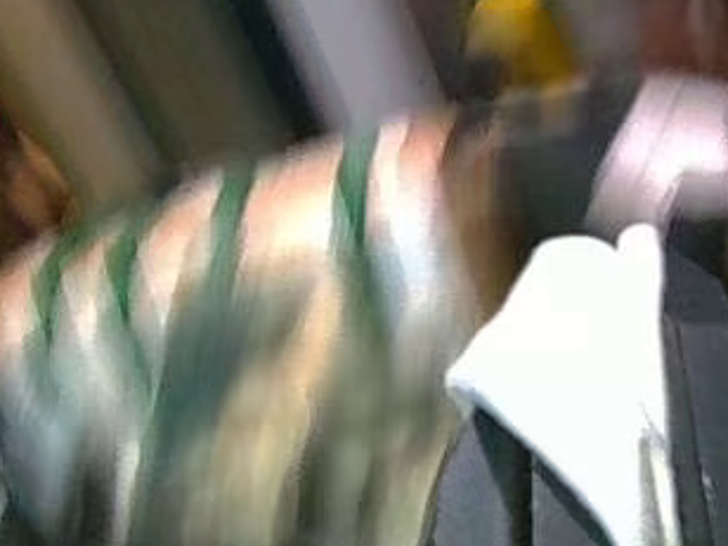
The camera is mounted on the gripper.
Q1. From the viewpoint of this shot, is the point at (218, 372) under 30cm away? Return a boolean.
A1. false

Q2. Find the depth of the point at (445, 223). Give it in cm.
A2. about 38.7cm

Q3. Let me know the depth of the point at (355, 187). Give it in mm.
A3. about 394mm

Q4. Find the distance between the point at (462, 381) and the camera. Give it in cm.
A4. about 8.4cm

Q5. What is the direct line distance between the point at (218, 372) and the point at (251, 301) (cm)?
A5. about 2.9cm

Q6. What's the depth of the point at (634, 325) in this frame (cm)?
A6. about 8.5cm

